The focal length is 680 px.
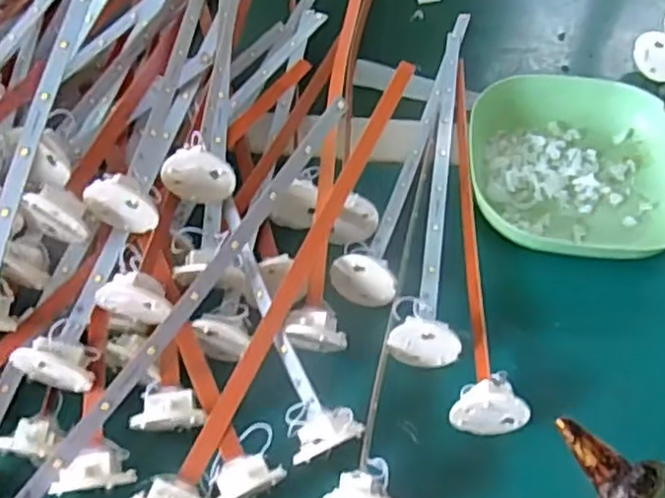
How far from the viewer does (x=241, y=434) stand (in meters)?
0.334

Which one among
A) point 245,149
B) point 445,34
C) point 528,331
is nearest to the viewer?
point 528,331

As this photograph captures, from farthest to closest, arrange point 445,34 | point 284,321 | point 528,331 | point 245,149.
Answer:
point 445,34, point 245,149, point 528,331, point 284,321

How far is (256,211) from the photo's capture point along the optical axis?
35.9 cm

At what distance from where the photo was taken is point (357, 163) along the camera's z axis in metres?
0.396

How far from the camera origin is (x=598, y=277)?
1.382ft

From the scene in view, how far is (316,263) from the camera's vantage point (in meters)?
0.383

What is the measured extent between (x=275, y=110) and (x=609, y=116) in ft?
0.776

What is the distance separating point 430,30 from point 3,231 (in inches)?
14.68

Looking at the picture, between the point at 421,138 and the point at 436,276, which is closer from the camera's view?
the point at 436,276

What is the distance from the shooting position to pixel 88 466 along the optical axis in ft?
1.040

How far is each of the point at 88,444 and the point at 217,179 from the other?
14.8 centimetres

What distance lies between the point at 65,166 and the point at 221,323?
120mm

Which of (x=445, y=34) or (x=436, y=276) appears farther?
(x=445, y=34)

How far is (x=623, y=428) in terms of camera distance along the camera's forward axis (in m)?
0.375

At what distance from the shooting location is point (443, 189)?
44.7cm

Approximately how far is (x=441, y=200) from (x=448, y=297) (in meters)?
0.074

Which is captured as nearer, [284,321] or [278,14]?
[284,321]

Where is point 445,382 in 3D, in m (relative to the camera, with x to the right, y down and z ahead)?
(0.062, 0.073, 0.376)

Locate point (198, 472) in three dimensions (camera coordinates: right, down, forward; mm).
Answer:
(-64, 107, 325)

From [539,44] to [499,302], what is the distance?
0.262m

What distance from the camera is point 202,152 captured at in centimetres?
36.4

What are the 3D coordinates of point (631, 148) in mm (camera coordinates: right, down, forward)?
(209, -70, 478)
